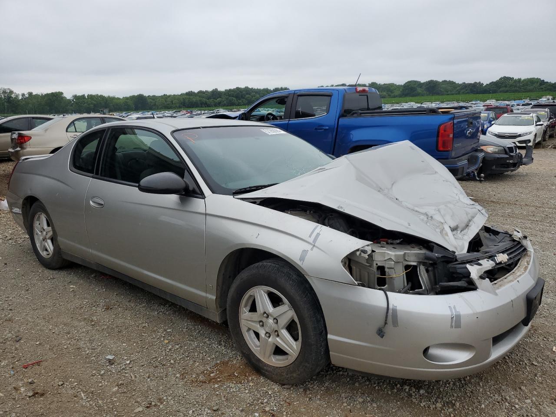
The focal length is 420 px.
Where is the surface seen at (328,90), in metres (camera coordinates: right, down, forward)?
(0.86, -2.04, 7.25)

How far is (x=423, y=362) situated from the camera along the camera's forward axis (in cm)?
214

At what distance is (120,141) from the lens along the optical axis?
3.70 m

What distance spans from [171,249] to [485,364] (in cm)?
209

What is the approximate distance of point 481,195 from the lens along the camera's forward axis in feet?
27.7

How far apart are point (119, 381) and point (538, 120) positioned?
66.1ft

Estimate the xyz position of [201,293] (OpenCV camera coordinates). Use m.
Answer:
(-0.53, 0.59, 2.92)

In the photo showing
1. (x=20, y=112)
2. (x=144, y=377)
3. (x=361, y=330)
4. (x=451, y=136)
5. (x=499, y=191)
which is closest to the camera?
(x=361, y=330)

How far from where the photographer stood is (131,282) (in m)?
3.56

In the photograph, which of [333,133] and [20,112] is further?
[20,112]

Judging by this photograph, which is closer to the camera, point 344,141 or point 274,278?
point 274,278

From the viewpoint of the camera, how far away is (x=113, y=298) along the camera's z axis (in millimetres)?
3867

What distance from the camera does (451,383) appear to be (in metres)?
2.58

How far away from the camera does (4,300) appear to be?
3.85 metres

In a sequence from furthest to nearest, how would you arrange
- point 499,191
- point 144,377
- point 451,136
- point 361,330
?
point 499,191 > point 451,136 > point 144,377 > point 361,330

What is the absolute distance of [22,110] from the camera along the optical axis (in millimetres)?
30672

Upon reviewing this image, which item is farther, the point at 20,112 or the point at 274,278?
the point at 20,112

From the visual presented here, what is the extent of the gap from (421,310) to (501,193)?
756 cm

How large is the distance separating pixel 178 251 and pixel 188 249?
11cm

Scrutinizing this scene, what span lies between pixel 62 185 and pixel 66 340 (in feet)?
5.06

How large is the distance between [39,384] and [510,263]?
3.04 metres

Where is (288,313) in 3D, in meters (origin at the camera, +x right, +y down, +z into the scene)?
(0.06, 0.60, 2.43)

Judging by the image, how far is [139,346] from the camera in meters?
3.07
